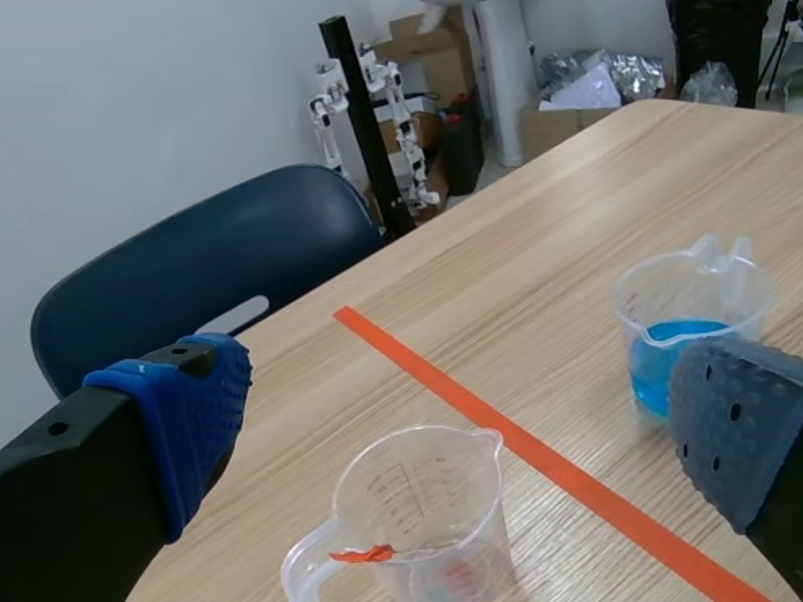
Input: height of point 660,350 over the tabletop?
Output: Its height is 6.6 centimetres.
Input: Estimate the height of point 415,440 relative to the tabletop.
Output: It's 8.0 centimetres up.
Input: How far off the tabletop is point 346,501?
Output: It's 7.9 centimetres up.
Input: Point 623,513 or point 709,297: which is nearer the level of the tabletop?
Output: Point 623,513 is lower.
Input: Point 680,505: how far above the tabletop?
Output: Its height is 0.0 centimetres.
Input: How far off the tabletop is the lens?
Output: It's 34.2 centimetres up.
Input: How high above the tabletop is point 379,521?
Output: It's 3.9 centimetres up.
